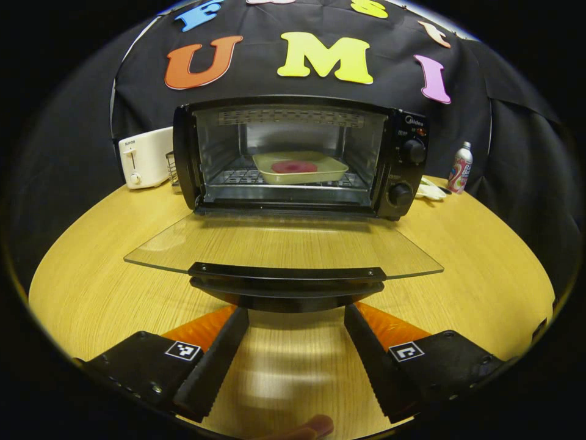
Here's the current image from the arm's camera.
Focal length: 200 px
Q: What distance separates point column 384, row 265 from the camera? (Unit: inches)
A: The depth is 8 inches.
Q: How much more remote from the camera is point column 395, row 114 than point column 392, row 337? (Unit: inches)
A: About 4 inches further away.
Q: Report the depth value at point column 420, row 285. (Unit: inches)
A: Approximately 7 inches.
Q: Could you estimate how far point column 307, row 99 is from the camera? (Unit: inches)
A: Close to 7 inches.
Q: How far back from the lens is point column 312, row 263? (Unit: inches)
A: It's 8 inches away.
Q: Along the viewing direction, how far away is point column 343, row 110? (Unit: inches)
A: That's 7 inches.
